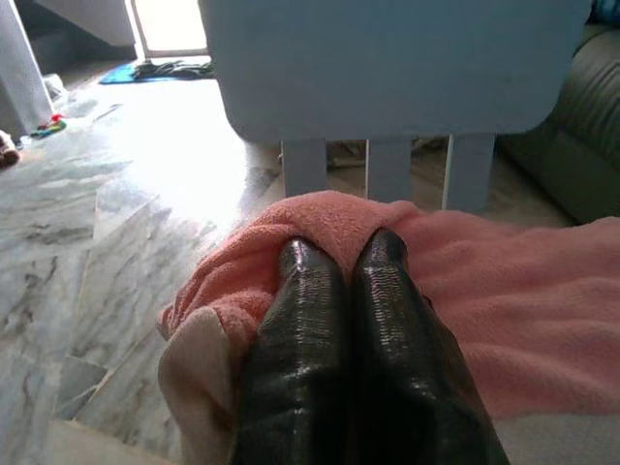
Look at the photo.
Operator: Find the distance between point 289,55 and the camera. Use cm.
Robot: 36.0 cm.
Operator: What is the depth value of point 538,331 in cm?
Robot: 10.4 cm.
Operator: Give me the depth of point 106,223. Use cm.
Robot: 107.3 cm.
Operator: Camera distance of point 427,35 in cm?
Robot: 35.8 cm.
Operator: What's the as-the-crow-flies distance from point 106,223 to point 427,35 in cm?
Robot: 99.4 cm.
Operator: Does point 95,318 appear deeper in the image than point 457,216? (yes/no)
Robot: Yes.
Operator: Looking at this photo, what's the depth of point 100,344 in cm?
Robot: 78.0 cm.
Operator: What distance separates point 538,331 from point 289,55 in cm?
Robot: 32.9 cm.
